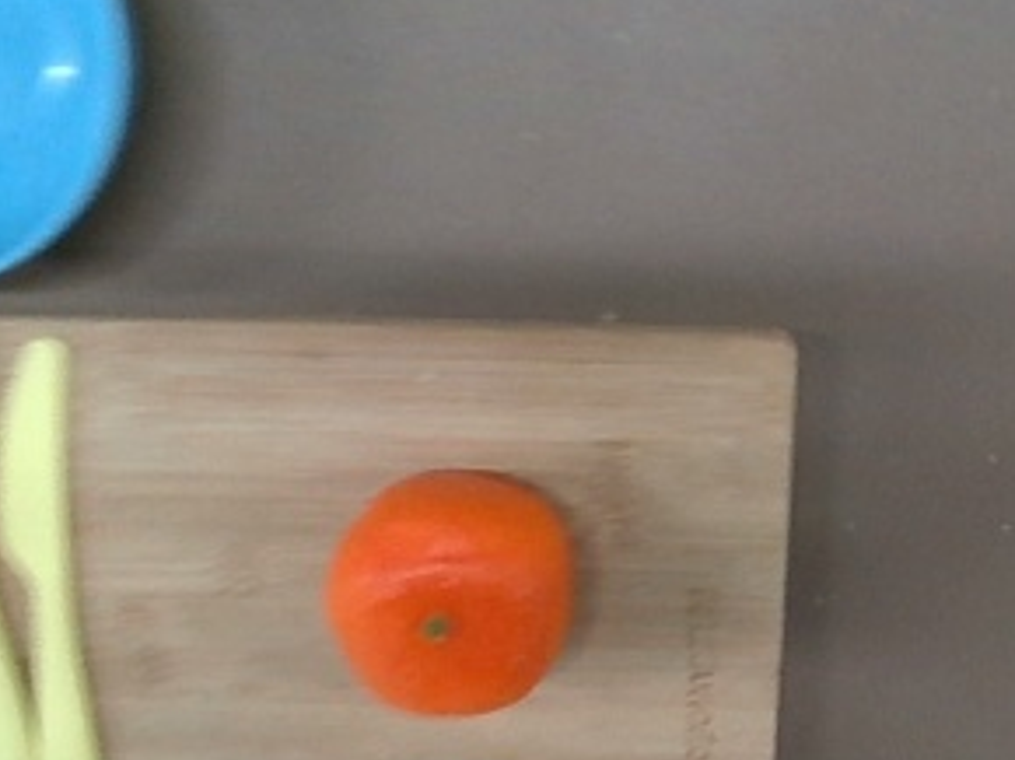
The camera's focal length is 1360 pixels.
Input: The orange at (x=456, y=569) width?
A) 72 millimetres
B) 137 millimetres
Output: A)
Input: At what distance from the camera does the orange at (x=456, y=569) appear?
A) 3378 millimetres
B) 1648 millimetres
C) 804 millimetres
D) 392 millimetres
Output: D)
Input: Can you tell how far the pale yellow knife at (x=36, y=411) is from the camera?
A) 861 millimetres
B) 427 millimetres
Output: B)
